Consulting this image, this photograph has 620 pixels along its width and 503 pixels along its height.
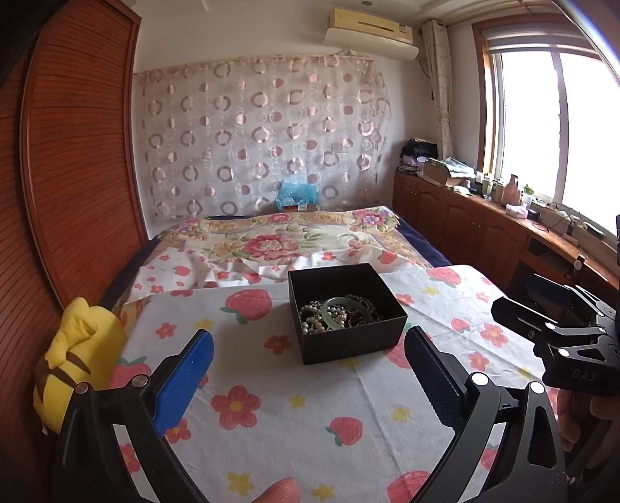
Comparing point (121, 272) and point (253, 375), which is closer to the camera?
point (253, 375)

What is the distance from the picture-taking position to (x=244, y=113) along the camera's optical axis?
165.3 centimetres

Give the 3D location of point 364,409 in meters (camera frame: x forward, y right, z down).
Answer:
(0.214, 0.058, 0.155)

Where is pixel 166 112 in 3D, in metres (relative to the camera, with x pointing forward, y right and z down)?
(1.463, -1.227, -1.300)

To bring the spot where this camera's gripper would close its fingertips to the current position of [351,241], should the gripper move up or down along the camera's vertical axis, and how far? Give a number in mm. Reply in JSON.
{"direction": "up", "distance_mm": 145}

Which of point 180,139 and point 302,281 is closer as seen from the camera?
point 302,281

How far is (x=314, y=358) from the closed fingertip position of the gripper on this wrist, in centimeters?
15.2

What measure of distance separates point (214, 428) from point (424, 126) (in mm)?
2662

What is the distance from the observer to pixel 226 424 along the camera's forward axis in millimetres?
194

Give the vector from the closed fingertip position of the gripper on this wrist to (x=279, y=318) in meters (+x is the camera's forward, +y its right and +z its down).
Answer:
(0.208, -0.044, 0.045)

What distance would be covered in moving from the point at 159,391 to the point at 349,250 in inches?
40.73

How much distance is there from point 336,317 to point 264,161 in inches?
75.51

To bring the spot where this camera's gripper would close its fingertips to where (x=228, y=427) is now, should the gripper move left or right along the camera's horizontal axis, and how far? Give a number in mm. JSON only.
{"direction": "left", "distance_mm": 82}

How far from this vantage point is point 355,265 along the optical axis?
35.8cm

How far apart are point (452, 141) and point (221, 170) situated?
2.087 meters

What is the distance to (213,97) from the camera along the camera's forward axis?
1.516 meters

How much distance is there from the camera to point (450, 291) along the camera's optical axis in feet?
1.273

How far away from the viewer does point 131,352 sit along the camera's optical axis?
0.837 ft

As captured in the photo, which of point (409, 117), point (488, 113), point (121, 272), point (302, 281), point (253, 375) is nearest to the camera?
point (253, 375)

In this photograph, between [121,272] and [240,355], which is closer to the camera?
[240,355]

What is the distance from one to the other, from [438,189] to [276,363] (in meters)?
1.833

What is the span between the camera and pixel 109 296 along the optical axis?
66.2 centimetres

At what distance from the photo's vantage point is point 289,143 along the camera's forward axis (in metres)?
1.875

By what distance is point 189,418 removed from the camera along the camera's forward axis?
0.192 metres

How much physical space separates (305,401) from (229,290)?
237mm

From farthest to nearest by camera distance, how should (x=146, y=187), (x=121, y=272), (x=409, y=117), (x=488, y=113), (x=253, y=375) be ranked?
(x=409, y=117) → (x=146, y=187) → (x=488, y=113) → (x=121, y=272) → (x=253, y=375)

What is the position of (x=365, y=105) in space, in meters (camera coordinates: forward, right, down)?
(1.767, 0.509, -1.421)
